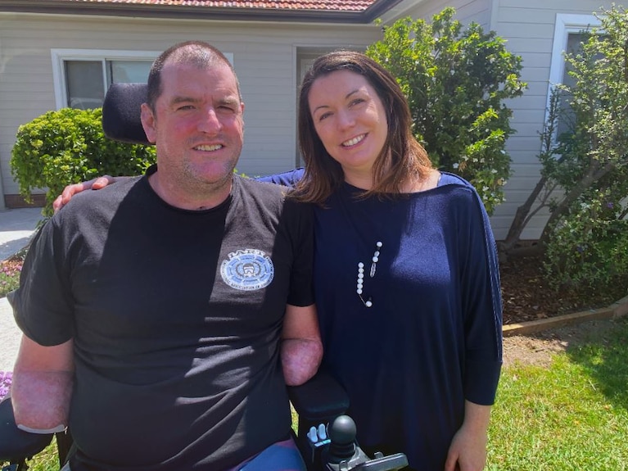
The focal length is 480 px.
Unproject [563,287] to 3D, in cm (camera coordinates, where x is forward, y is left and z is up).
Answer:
(468, -242, -51)

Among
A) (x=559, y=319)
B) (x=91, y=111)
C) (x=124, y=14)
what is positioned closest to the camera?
(x=559, y=319)

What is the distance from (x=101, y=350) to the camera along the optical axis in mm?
1644

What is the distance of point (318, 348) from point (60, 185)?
362 cm

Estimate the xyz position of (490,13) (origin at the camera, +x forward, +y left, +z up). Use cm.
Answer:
(532, -195, 245)

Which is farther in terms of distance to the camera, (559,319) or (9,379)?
(559,319)

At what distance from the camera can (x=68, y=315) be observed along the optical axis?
1.66 m

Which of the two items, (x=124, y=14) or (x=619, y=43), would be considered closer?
(x=619, y=43)

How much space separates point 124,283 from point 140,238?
16cm

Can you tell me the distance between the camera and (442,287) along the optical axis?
1607 millimetres

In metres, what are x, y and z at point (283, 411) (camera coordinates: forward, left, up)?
(1.78, 0.11, -0.65)

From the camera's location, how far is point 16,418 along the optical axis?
1.60m

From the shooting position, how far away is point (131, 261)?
5.42ft

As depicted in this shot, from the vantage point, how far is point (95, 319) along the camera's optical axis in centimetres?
164

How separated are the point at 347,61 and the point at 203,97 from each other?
1.77 feet

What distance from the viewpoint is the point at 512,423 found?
9.27 feet

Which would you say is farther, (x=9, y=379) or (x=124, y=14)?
(x=124, y=14)

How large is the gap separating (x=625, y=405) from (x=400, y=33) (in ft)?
11.5

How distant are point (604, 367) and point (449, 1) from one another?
15.3 ft

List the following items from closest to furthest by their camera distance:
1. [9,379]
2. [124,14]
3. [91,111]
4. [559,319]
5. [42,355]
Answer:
[42,355] < [9,379] < [559,319] < [91,111] < [124,14]

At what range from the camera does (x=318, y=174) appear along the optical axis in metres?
1.90

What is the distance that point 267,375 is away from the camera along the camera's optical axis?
179 cm

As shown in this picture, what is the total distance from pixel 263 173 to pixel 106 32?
329 cm
